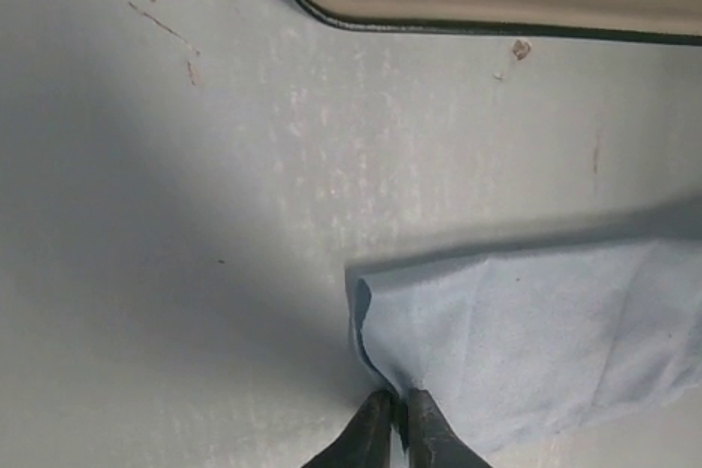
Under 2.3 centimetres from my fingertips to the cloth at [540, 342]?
no
